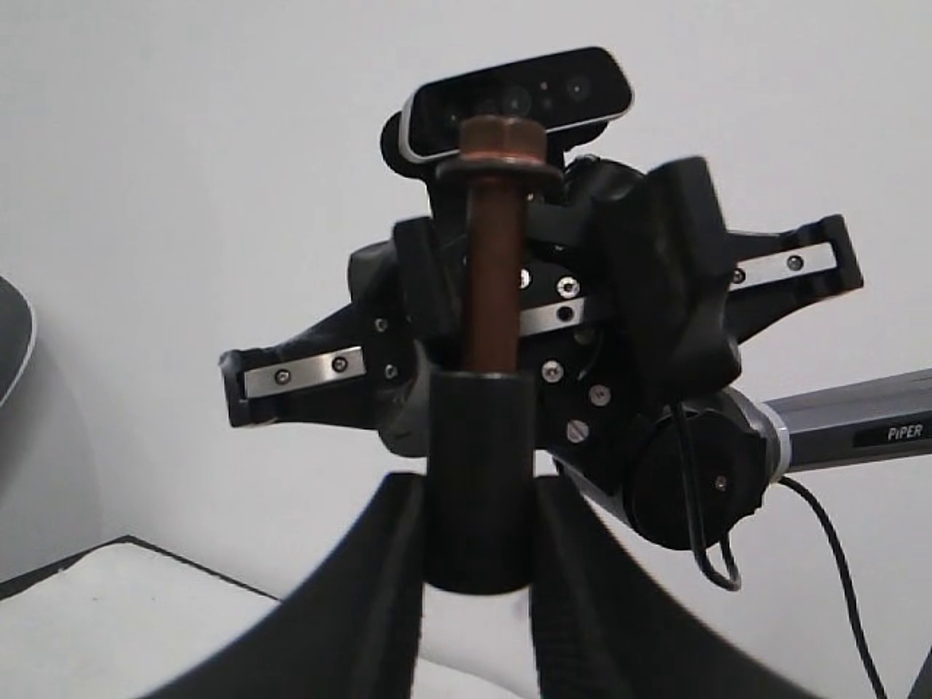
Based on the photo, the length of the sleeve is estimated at 3.2 cm.
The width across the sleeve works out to 1.6 cm.
